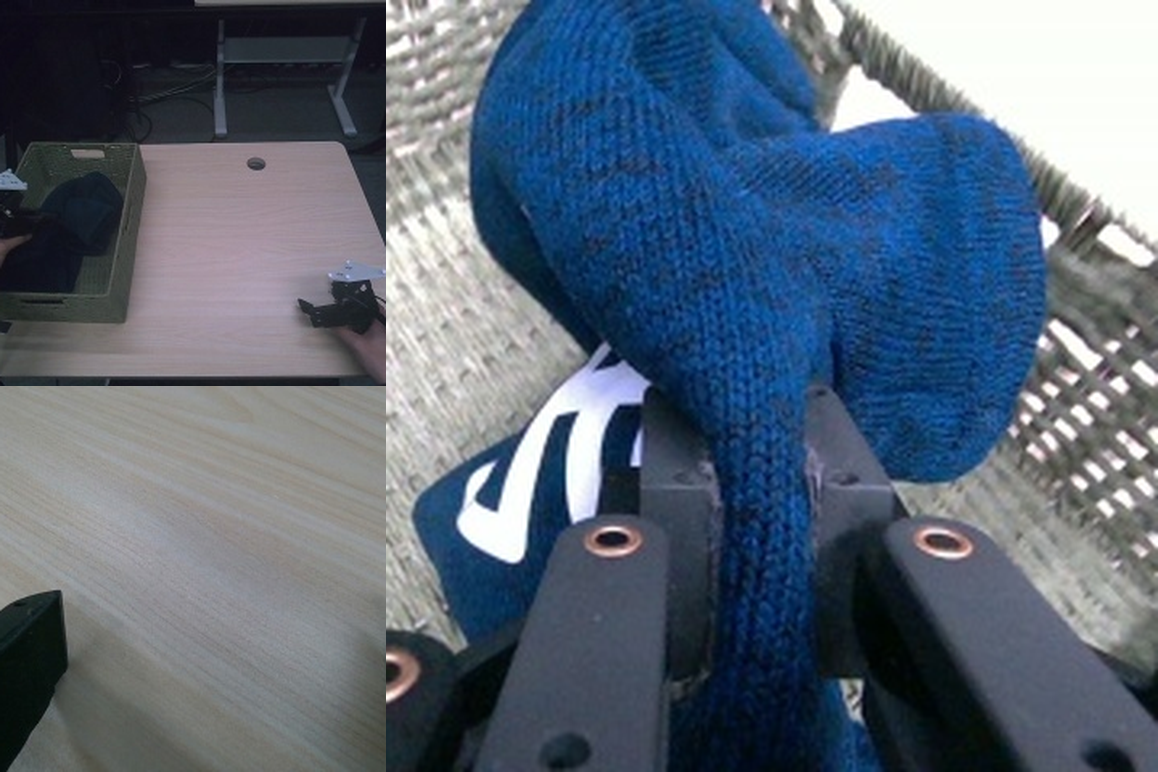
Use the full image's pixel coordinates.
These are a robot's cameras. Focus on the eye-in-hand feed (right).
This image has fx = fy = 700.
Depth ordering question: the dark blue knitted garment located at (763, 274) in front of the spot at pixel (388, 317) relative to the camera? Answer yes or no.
Yes.
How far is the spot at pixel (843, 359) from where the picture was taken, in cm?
12.0 centimeters.
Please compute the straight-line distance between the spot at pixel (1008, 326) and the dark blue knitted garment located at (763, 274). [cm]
I'd say 6.1 centimeters.
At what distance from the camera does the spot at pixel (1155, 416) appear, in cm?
It's about 20.7 centimeters away.
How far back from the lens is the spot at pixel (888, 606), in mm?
It's roughly 72 millimeters from the lens.
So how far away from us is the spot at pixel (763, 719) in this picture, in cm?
It's 8.0 centimeters away.
